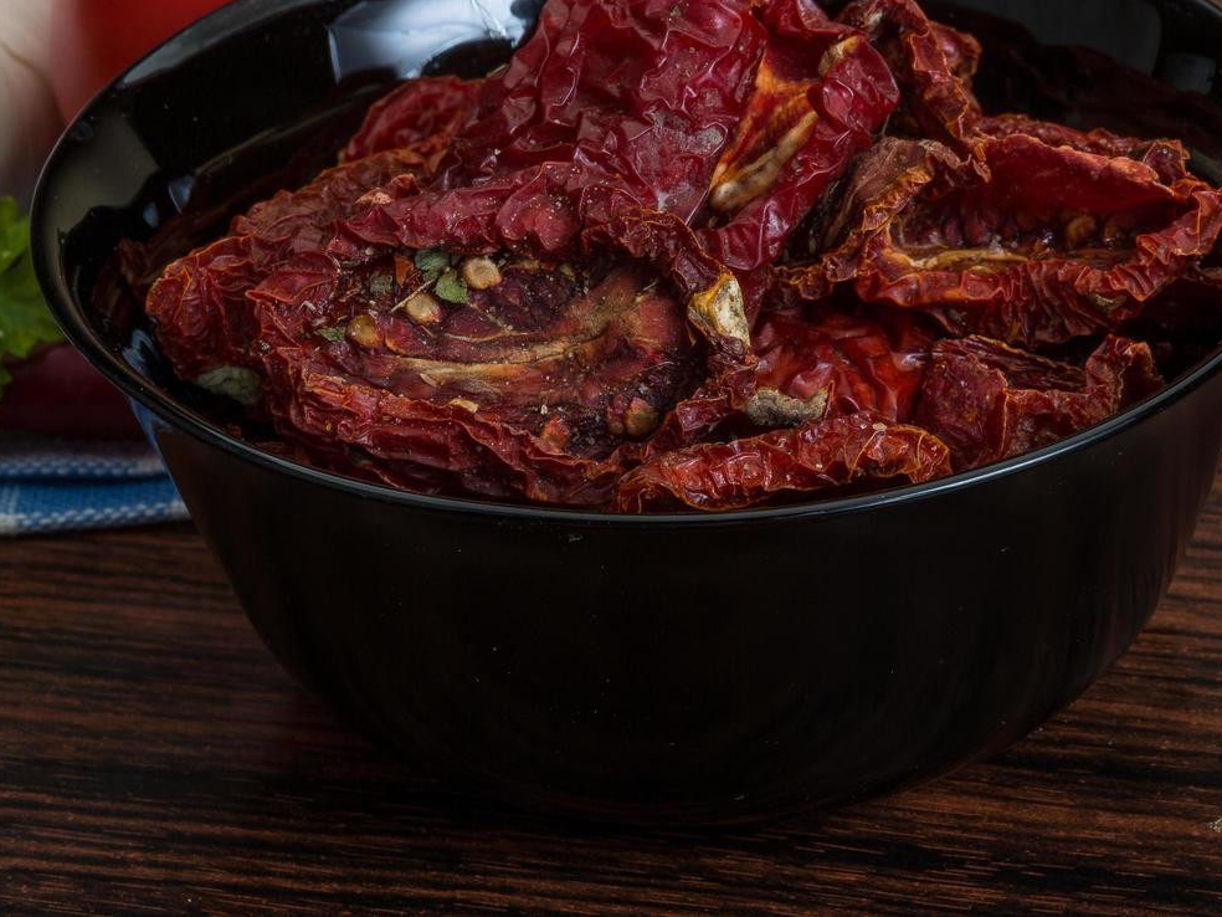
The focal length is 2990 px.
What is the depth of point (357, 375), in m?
0.295
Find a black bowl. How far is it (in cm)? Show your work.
Position in the image: (663, 598)
Edge pixels: (44, 278), (1202, 497)
Span in the image = √((1202 − 44)² + (497 − 278)²) = 1179 px
Real span ≈ 11.3 cm
Distance from the camera = focal length × real span / span in the image = 2990 × 11.3 / 1179 = 28.7 cm
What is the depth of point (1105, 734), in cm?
31.7
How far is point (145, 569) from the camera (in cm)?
34.9
